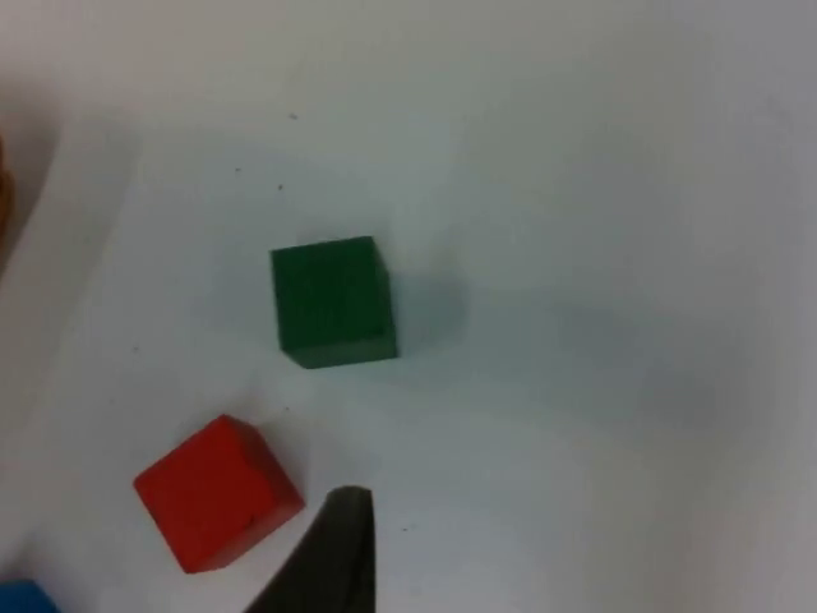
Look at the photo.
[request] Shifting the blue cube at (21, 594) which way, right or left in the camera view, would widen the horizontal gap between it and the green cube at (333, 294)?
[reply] left
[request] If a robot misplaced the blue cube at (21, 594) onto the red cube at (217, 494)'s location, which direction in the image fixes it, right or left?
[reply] left
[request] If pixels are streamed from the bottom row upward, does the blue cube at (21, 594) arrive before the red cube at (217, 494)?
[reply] yes
